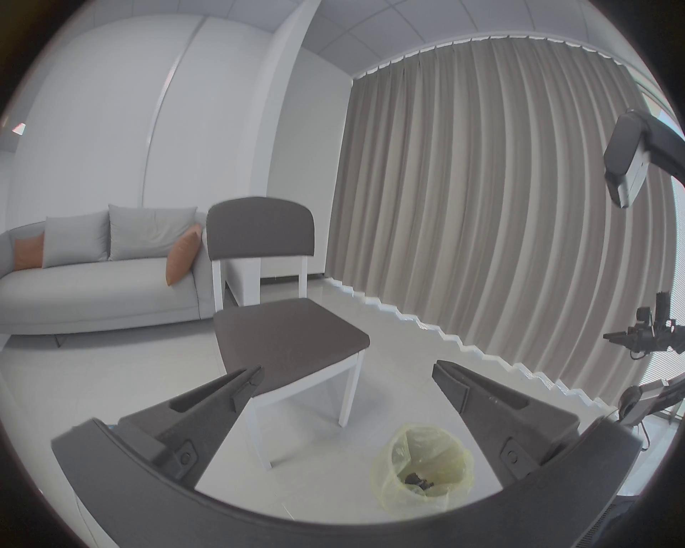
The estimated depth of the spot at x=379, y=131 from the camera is 1.68 meters.
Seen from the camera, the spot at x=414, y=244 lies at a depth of 1.57 meters.
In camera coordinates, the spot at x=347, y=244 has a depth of 2.19 meters.
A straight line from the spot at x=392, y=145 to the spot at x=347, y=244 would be 1.21 meters long.
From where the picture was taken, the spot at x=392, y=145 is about 1.60 meters away.
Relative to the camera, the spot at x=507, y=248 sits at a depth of 1.03 meters.
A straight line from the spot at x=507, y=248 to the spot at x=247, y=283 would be 1.83 meters long.
